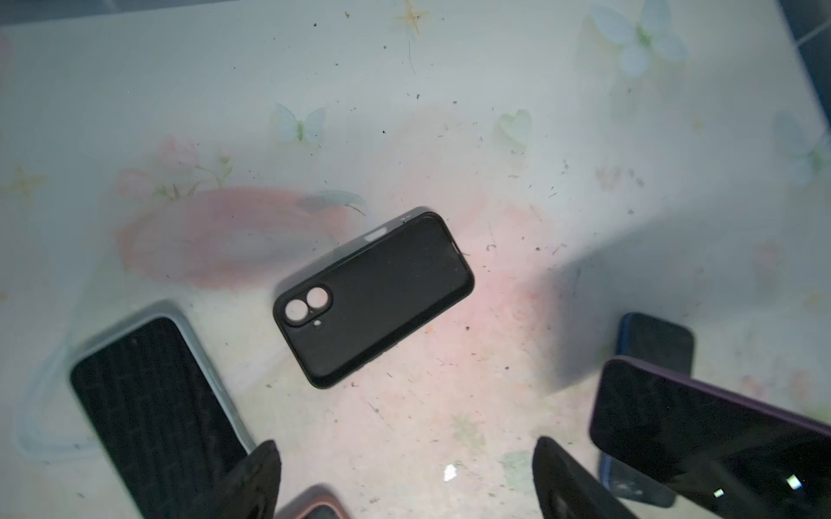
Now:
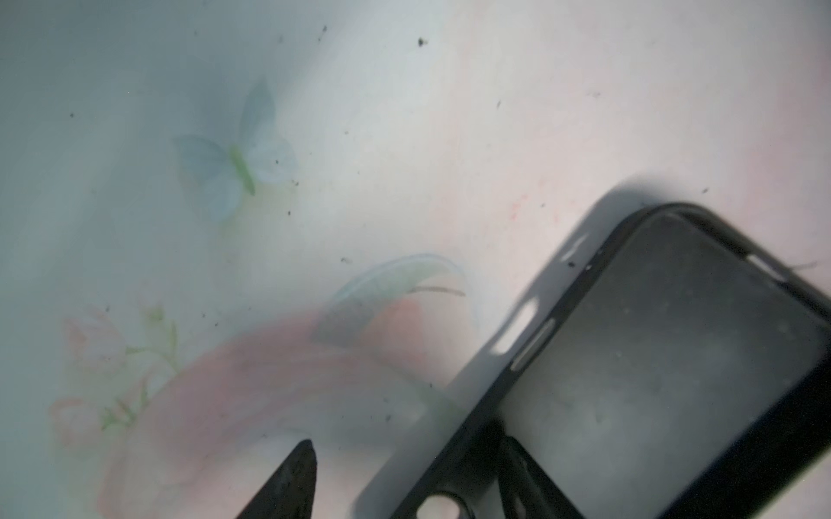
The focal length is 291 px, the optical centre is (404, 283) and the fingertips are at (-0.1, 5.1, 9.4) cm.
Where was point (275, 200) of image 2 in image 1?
[308, 147]
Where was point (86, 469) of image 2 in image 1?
[122, 211]
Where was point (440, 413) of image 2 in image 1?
[336, 253]
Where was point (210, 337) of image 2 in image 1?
[247, 181]
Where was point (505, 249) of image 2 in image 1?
[384, 207]
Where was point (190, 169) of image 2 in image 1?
[277, 117]
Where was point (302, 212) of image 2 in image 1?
[317, 156]
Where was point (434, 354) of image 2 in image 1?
[344, 231]
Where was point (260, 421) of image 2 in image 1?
[251, 227]
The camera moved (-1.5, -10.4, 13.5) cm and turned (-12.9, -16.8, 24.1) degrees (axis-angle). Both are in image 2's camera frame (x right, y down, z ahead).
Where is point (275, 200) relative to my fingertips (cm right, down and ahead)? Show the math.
In image 1: (308, 147)
Lens distortion: small, but non-square pixels can throw off triangulation
Estimated depth ≈ 9.9 cm
Right of the camera ≈ -4.4 cm
Down from the camera ≈ -2.6 cm
From the fingertips = (right, down, depth) − fingertips = (-4.4, -2.6, 9.9) − (-0.1, 5.1, 9.4) = (-4.3, -7.7, 0.5) cm
Between the fingers? no
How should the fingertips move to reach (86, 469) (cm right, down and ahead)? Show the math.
In image 1: (122, 211)
Lens distortion: small
With the camera's turn undone = (122, 211) rotated by (12.9, 16.8, -24.1) degrees = (231, 250)
Disparity in y = 250 − 469 = -219 px
Pixels from centre = 250 − 283 = -33 px
Depth = (focal length × move down − pixels from centre × move ahead) ÷ disparity = (291 × (-10.4) − (-33) × 13.5) ÷ (-219) = (-3026.4 − (-445.5)) ÷ (-219) = -2580.9 ÷ (-219) = 11.8 cm
Right of the camera ≈ -13.0 cm
Down from the camera ≈ 7.0 cm
From the fingertips = (right, down, depth) − fingertips = (-13.0, 7.0, 11.8) − (-0.1, 5.1, 9.4) = (-12.9, 1.9, 2.4) cm
Between the fingers? no
